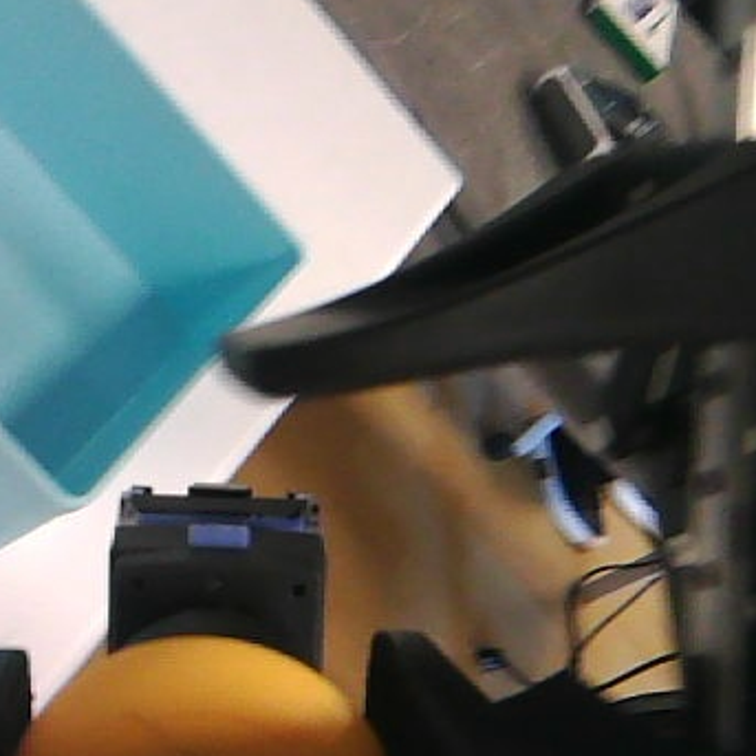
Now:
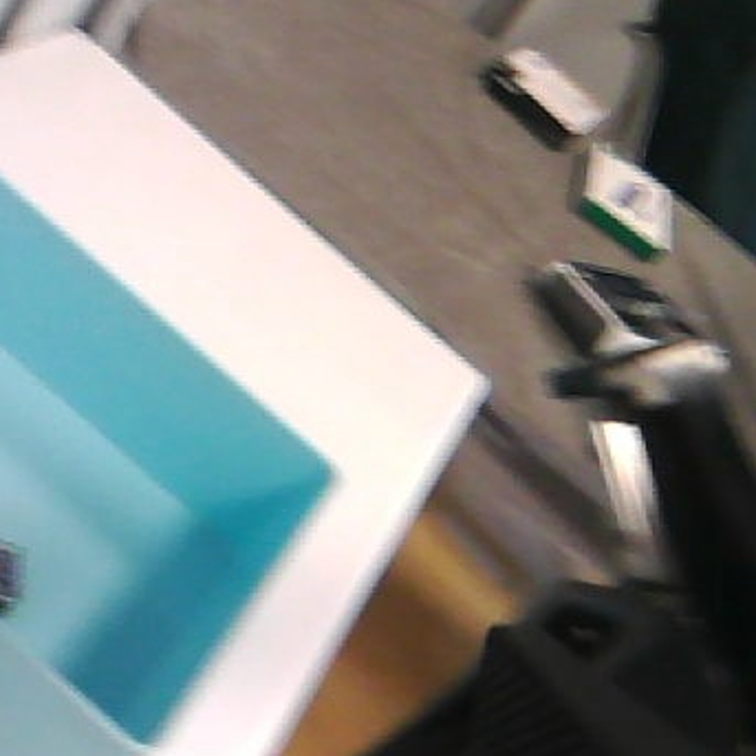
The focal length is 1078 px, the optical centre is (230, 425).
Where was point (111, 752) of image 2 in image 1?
[39, 505]
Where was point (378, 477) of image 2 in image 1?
[339, 269]
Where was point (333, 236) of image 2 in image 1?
[328, 6]
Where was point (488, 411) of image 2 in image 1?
[460, 215]
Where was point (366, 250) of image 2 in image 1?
[360, 26]
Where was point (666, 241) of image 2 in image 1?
[670, 60]
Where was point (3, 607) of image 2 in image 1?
out of view
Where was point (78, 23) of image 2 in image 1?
out of view
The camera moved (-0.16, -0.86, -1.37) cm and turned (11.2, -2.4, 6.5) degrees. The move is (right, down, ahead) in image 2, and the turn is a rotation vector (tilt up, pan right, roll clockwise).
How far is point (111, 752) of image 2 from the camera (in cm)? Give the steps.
Match in image 1: (39, 505)
Lens distortion: small
Without the rotation = (39, 505) rotated by (-11.2, 2.4, -6.5) degrees = (102, 741)
Disparity in y = 741 − 752 = -11 px
Pixels from centre = 741 − 425 = 316 px
Depth = (focal length × move down − pixels from centre × move ahead) / disparity = (1078 × (-0.86) − 316 × (-1.37)) / (-11) = (-927.08 − (-432.92)) / (-11) = -494.16 / (-11) = 44.9 cm
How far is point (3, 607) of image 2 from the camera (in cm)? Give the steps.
Match in image 1: out of view, so can't triangulate
Depth by eye ≈ 54.7 cm
